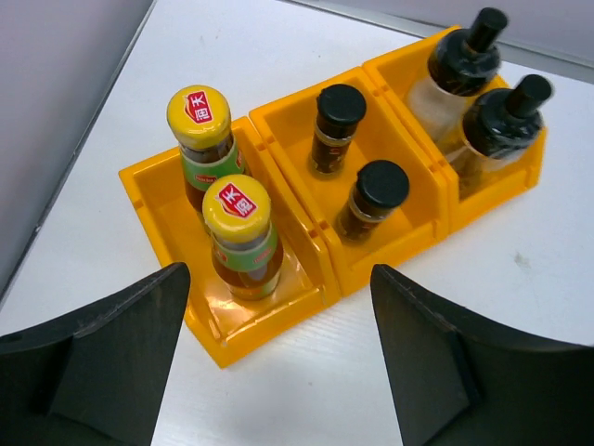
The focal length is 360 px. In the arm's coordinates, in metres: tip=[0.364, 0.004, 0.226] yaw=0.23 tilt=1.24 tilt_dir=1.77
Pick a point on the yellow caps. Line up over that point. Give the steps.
Yellow caps: at (197, 111)
Going straight down, the gripper lands at: (269, 317)
Gap right in the image ≈ -0.044 m
Gap up in the image ≈ 0.085 m
Image right, in the arm's axes = (cos(yaw), sin(yaw)) = (cos(0.23), sin(0.23)) = (0.974, 0.228)
Image up, in the arm's axes = (-sin(yaw), cos(yaw)) = (-0.228, 0.974)
Move = gap right × image right + gap up × image up = -0.044 × (0.974, 0.228) + 0.085 × (-0.228, 0.974) = (-0.062, 0.073) m
Target = tip + move = (0.364, 0.004) + (-0.062, 0.073) = (0.302, 0.077) m
Length of the move = √((-0.062)² + 0.073²) = 0.096 m
Lined up before the move (within 0.02 m)? 0.096 ≥ 0.02, so no
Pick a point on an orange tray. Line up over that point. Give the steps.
Orange tray: at (269, 334)
Going straight down, the gripper lands at: (269, 317)
Gap right in the image ≈ 0.000 m
Gap up in the image ≈ -0.012 m
Image right, in the arm's axes = (cos(yaw), sin(yaw)) = (cos(0.23), sin(0.23)) = (0.974, 0.228)
Image up, in the arm's axes = (-sin(yaw), cos(yaw)) = (-0.228, 0.974)
Move = gap right × image right + gap up × image up = 0.000 × (0.974, 0.228) + (-0.012) × (-0.228, 0.974) = (0.003, -0.012) m
Target = tip + move = (0.364, 0.004) + (0.003, -0.012) = (0.367, -0.008) m
Length of the move = √(0.003² + (-0.012)²) = 0.012 m
Lined up before the move (within 0.02 m)? 0.012 < 0.02, so yes
